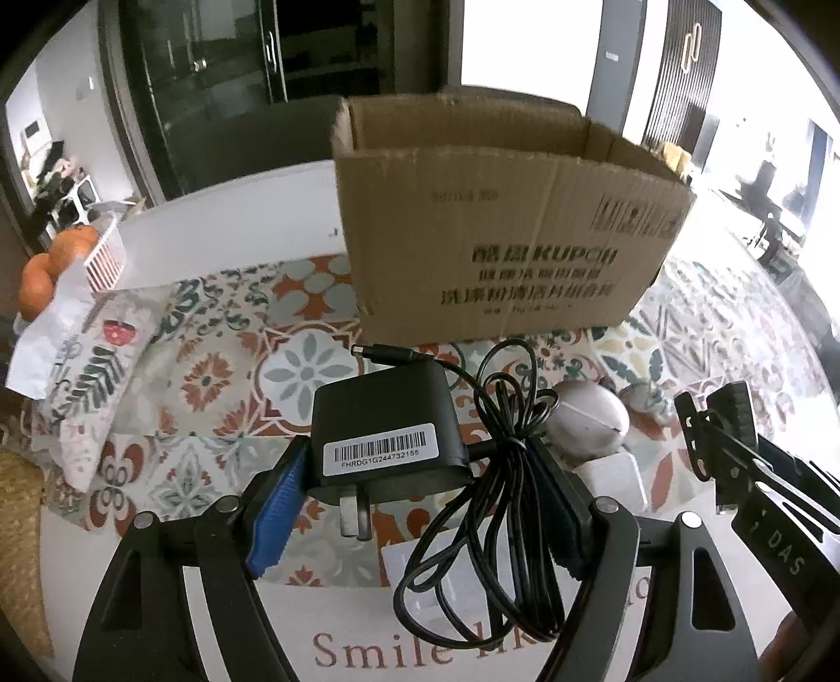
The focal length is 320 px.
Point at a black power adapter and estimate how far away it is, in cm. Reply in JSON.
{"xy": [386, 434], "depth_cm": 9.8}
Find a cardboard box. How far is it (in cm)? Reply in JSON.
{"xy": [488, 219], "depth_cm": 15.0}
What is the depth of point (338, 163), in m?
0.119
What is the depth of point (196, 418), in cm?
20.6
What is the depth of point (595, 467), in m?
0.161
